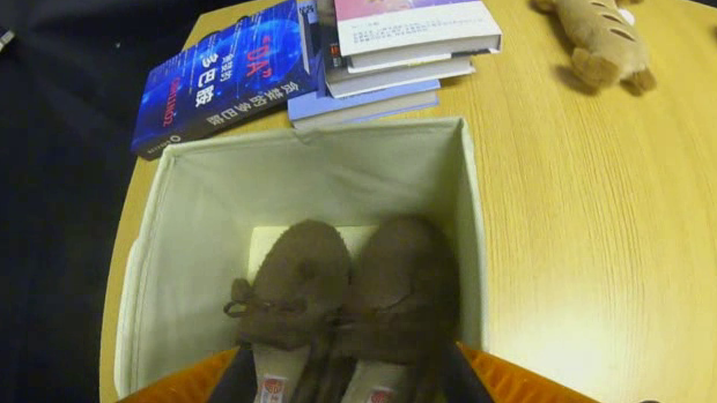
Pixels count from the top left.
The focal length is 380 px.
**distance from camera to the blue book at <221, 79> (cm)? Roughly is fine. Format: JSON**
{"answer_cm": 42}

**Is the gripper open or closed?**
The gripper looks open, with its orange fingers spread apart at the bottom of the view.

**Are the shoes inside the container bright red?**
No, the shoes in the container are brown.

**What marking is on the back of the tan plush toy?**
It has a row of dark stripes or oval patches.

